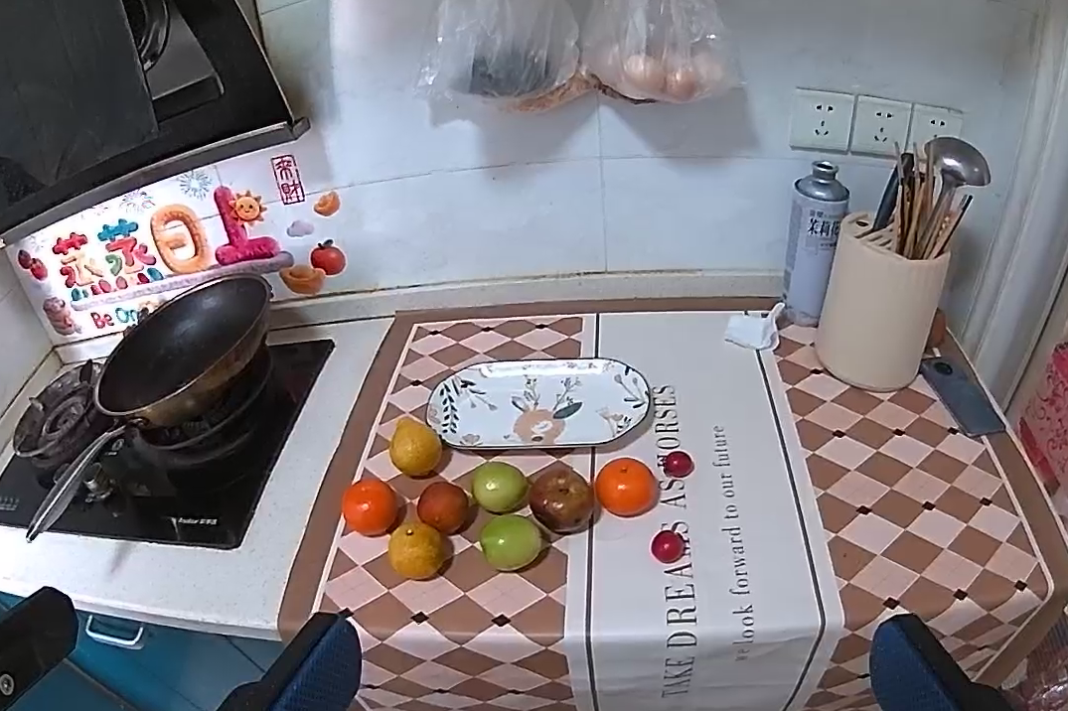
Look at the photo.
Suppose a half-photo thumbnail must exclude the utensil holder at 880,303. Which half, right or left, should it show?
left

If this photo were cut into a left photo and a right photo, which one, right or left, would the wok mostly fit into?
left

